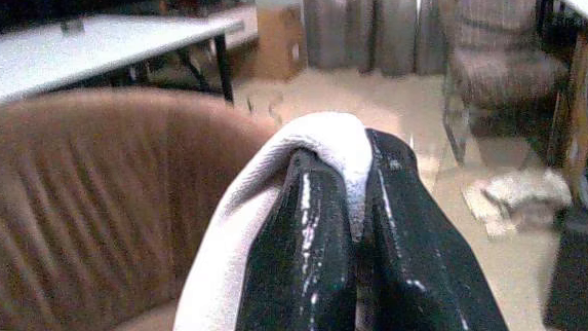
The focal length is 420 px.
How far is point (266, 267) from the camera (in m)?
0.063
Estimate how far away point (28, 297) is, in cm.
59.2
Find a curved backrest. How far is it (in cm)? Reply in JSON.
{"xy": [103, 184], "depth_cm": 66.0}
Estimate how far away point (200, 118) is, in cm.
71.3
